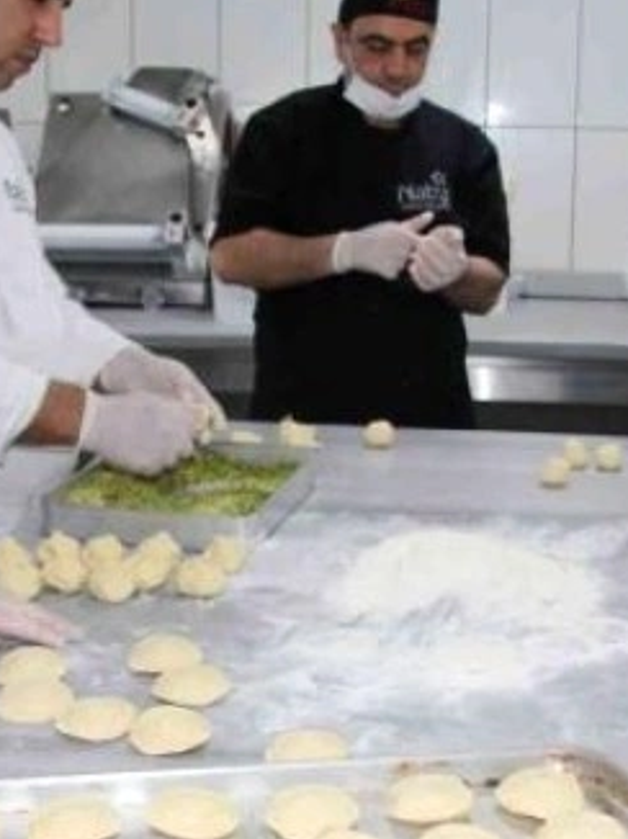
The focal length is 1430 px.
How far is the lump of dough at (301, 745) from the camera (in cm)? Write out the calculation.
Opposite edges: (265, 749), (348, 744)
Real size ~ 7.6 cm
Size in the image = sqrt((348 - 265)**2 + (749 - 744)**2) = 83 px
Distance from the camera = focal length * real size / size in the image = 1430 * 7.6 / 83 = 130.9 cm
